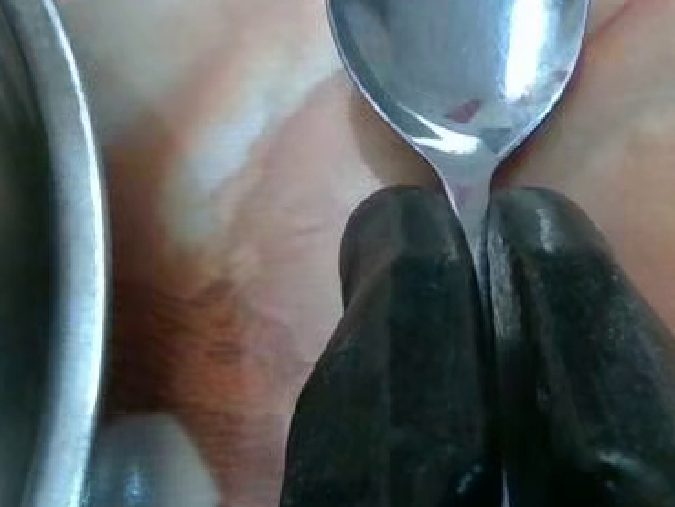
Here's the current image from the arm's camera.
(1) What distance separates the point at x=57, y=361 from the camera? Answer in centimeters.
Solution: 7.9cm.
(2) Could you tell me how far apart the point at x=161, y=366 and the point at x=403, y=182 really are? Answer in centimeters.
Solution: 4.4cm.
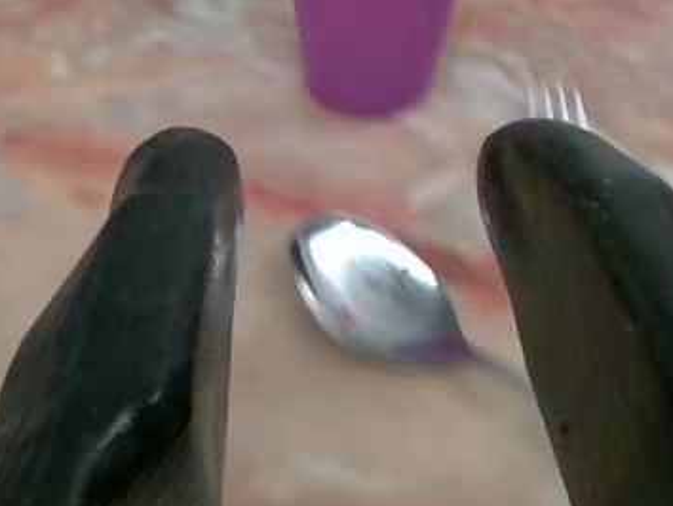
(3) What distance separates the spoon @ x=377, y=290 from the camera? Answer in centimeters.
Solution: 22.8cm.
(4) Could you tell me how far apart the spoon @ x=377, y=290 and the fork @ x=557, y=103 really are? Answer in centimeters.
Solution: 15.1cm.
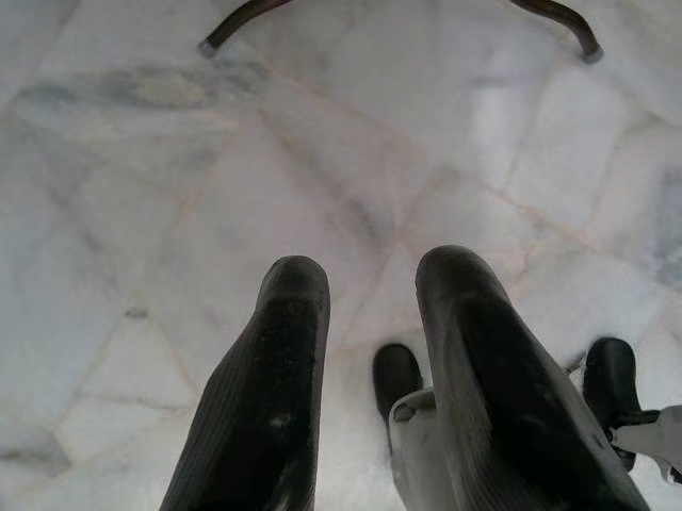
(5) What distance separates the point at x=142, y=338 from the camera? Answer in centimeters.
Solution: 63.6cm.
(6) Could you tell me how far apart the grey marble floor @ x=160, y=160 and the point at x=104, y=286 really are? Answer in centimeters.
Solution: 20.8cm.
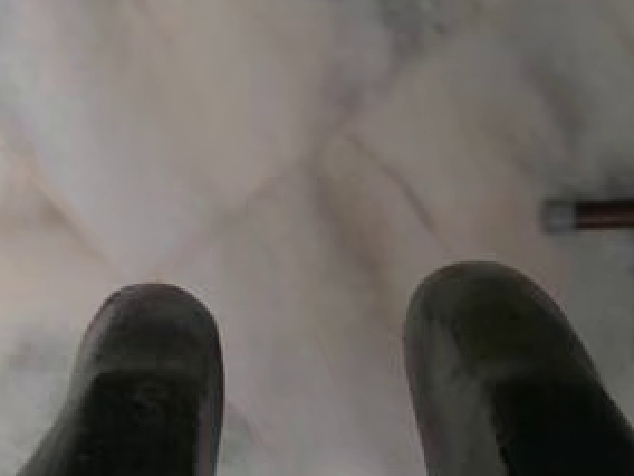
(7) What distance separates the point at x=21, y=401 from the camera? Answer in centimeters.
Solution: 62.6cm.
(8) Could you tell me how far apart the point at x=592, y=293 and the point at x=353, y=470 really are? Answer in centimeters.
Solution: 22.8cm.
